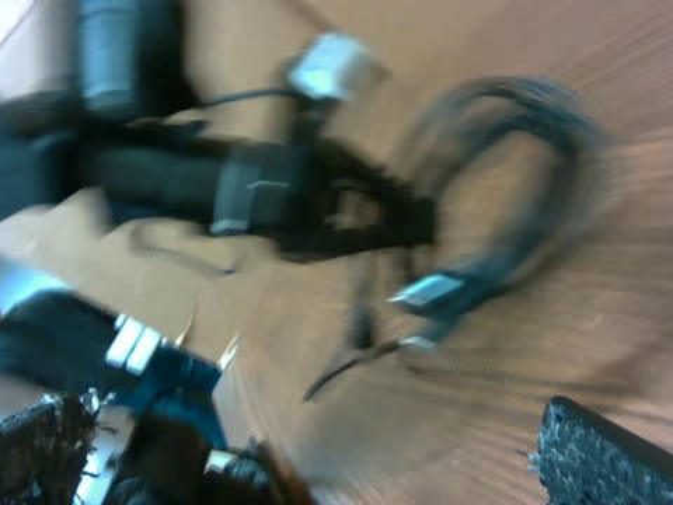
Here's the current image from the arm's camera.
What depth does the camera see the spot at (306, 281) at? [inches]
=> The depth is 29.2 in.
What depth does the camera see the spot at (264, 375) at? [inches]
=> The depth is 26.7 in.
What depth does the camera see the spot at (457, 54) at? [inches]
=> The depth is 27.4 in.
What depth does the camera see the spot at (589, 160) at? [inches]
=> The depth is 13.0 in.
